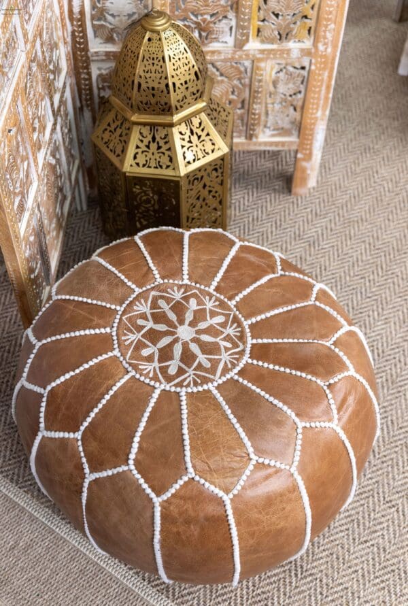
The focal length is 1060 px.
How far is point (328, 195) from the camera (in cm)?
213.3
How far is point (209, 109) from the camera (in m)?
1.775
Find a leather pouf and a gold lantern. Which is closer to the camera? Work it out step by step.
Leather pouf: pixel (196, 405), depth ≈ 145.2 cm
Gold lantern: pixel (161, 134), depth ≈ 173.9 cm
Comparison: 145.2 < 173.9
Closer to the camera: leather pouf
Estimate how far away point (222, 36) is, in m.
1.840
